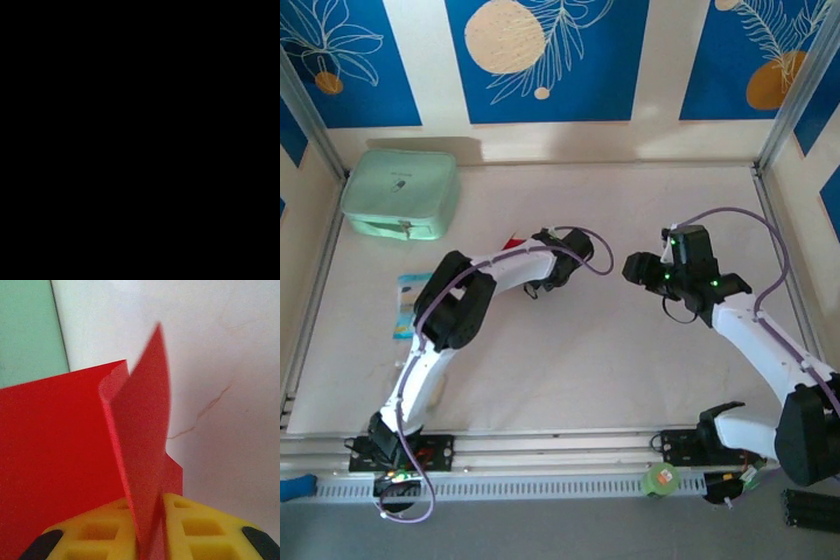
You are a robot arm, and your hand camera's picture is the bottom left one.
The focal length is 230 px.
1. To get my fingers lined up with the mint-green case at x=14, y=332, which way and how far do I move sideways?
Left 14.7 centimeters
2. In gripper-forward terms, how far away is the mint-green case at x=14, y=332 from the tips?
19.1 centimeters
